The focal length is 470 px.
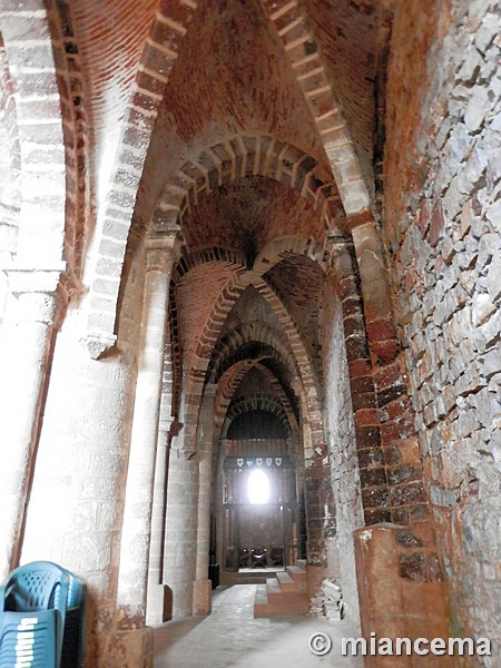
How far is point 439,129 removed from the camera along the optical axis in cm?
290

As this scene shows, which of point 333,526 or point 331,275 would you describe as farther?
point 333,526

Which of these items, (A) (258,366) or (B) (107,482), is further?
(A) (258,366)

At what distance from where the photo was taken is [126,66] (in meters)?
4.25

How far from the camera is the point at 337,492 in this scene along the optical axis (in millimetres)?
7574

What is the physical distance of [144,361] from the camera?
14.7ft

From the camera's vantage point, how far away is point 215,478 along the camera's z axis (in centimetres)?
1439

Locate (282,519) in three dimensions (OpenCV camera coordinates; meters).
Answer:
(1.14, 6.68, 17.09)

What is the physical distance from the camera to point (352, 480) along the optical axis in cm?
627

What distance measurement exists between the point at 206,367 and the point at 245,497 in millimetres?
10107

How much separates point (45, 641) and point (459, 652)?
2492 mm

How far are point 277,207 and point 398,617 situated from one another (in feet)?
18.4

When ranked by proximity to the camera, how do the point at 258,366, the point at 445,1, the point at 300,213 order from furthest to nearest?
the point at 258,366
the point at 300,213
the point at 445,1

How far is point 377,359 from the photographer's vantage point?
4.12 metres

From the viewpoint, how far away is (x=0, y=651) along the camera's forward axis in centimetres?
284

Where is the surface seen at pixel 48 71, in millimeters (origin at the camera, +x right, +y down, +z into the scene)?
(-1638, -2125, 3844)

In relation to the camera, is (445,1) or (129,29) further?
(129,29)

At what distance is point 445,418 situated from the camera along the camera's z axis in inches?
118

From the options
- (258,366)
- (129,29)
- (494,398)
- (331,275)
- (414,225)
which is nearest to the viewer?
(494,398)

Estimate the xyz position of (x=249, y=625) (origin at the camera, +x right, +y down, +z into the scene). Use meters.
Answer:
(-0.01, 4.18, 6.80)

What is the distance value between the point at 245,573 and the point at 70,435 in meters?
12.7

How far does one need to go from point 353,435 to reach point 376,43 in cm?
426

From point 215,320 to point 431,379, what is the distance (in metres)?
5.67
